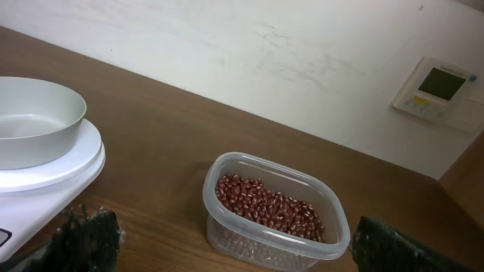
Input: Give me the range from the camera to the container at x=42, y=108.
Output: The scene depth at the container at x=42, y=108 is 29.3 centimeters.
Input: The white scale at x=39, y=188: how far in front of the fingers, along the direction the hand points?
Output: The white scale at x=39, y=188 lies ahead of the gripper tips, along the gripper axis, by 12.2 centimeters.
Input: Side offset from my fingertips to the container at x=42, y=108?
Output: Relative to the jaws, the side-to-side position of the container at x=42, y=108 is 23.9 centimeters to the left.
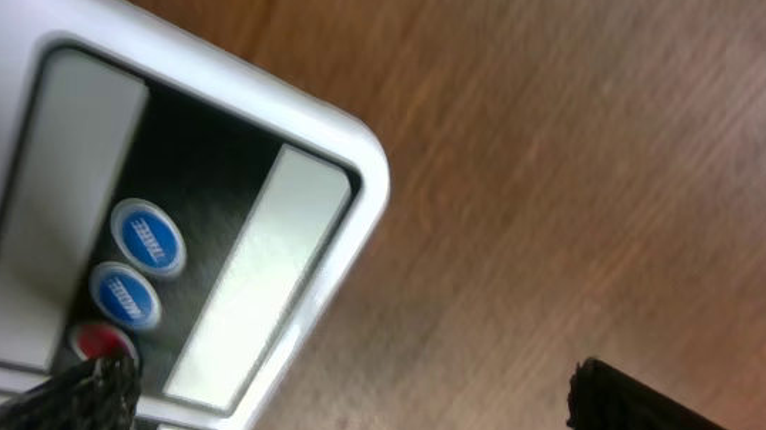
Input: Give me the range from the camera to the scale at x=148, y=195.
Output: The scene depth at the scale at x=148, y=195 is 8.1 centimeters.
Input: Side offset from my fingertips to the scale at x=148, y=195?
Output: Relative to the jaws, the side-to-side position of the scale at x=148, y=195 is 3.7 centimeters to the left.
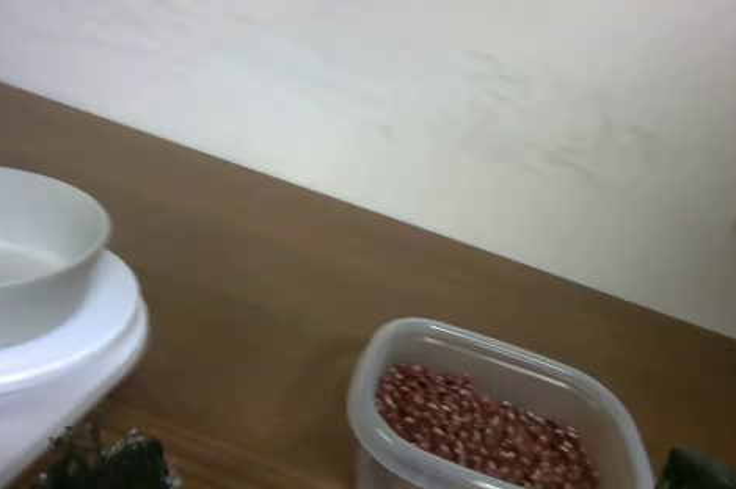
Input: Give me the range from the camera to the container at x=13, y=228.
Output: The scene depth at the container at x=13, y=228 is 29.5 centimeters.
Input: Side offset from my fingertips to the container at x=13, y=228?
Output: Relative to the jaws, the side-to-side position of the container at x=13, y=228 is 23.9 centimeters to the left.
